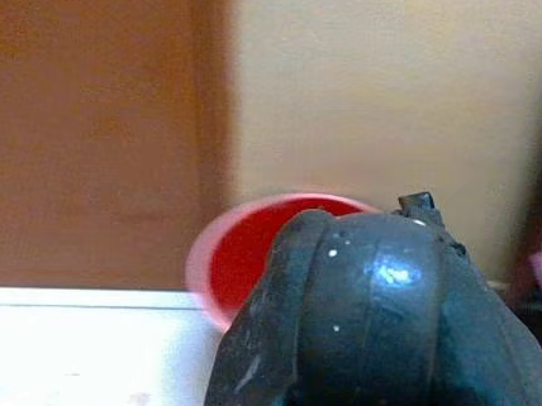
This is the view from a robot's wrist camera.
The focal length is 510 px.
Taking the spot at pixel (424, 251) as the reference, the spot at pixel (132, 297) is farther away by 910 mm.
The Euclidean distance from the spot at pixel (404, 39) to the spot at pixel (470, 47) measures 85 mm.
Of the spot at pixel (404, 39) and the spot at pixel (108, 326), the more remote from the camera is the spot at pixel (108, 326).
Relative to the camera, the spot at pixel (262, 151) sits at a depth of 749 mm.
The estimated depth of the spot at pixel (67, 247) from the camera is 908 mm.
